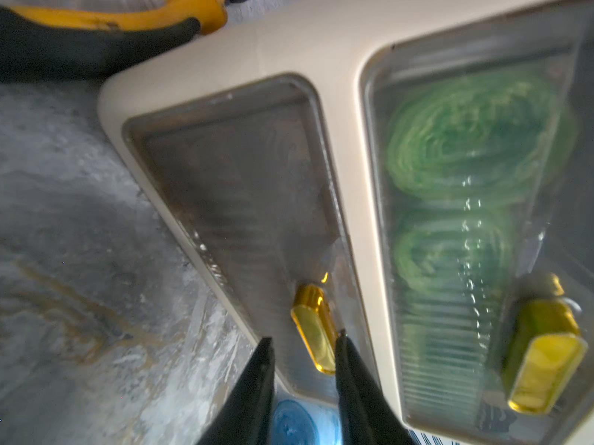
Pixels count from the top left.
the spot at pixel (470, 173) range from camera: 5.9 centimeters.
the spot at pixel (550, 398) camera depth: 8.6 centimeters.
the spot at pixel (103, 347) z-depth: 8.9 centimeters.
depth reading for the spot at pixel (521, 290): 7.3 centimeters.
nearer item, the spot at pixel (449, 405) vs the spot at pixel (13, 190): The spot at pixel (13, 190).
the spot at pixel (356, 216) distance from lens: 7.3 centimeters.
